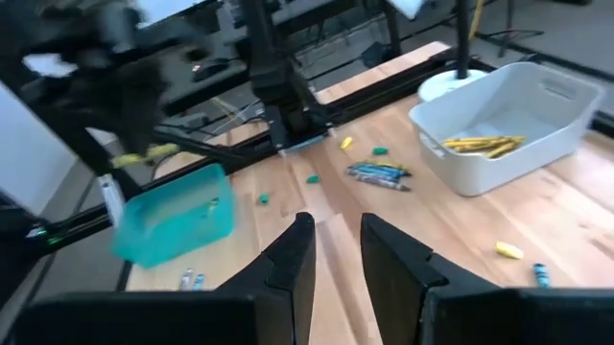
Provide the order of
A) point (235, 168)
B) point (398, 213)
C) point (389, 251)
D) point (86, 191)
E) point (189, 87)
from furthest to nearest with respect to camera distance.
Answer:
point (86, 191), point (189, 87), point (235, 168), point (398, 213), point (389, 251)

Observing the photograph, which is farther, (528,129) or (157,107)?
(528,129)

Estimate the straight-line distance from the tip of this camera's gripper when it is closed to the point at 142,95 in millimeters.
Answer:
257

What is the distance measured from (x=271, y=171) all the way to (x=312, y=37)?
3226 mm

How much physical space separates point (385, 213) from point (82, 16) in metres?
0.39

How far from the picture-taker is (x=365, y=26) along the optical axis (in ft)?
11.15

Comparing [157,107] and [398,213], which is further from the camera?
[398,213]

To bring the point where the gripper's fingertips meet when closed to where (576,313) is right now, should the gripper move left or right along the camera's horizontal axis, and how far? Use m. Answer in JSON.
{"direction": "right", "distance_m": 0.019}

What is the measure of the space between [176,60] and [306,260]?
0.26 metres

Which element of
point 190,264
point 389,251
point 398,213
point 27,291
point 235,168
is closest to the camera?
point 389,251

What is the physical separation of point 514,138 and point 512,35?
2.45 meters

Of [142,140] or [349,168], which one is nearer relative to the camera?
[142,140]

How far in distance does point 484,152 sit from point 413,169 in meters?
0.10

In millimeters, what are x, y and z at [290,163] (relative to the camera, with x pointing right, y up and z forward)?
(-43, 17, 596)

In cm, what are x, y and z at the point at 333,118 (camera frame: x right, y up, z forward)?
(4.2, 11.0, 63.5)

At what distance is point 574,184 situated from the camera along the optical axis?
37.5 centimetres

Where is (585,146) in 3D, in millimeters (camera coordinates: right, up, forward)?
(363, 35, 409)

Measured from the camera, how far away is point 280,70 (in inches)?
20.84

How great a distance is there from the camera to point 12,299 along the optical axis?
1.92 metres

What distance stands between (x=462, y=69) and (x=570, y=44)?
7.016 ft

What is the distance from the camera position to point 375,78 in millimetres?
740

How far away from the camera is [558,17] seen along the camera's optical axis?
231.5 cm

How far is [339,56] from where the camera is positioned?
3106 millimetres

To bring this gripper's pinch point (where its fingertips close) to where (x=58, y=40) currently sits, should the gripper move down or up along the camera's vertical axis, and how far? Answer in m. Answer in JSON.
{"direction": "up", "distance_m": 0.116}

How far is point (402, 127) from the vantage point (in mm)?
565

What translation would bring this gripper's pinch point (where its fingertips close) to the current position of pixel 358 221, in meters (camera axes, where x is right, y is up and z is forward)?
(0.054, -0.052, 0.333)

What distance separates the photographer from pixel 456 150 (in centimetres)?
46.8
